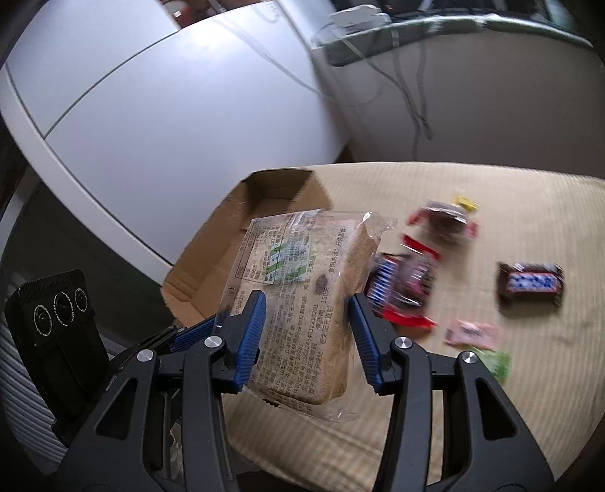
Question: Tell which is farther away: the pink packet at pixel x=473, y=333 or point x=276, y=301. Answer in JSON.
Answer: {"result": "pink packet at pixel x=473, y=333"}

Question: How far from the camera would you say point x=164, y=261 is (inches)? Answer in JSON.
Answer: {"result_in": 13.8}

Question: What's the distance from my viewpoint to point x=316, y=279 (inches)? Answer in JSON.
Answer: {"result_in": 4.4}

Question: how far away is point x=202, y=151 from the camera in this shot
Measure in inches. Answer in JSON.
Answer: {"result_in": 14.7}

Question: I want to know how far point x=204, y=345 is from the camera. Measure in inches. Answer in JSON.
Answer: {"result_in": 2.9}

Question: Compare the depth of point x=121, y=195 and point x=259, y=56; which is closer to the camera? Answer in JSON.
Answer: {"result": "point x=121, y=195"}

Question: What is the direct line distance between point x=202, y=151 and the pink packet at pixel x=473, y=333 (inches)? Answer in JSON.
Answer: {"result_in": 18.2}

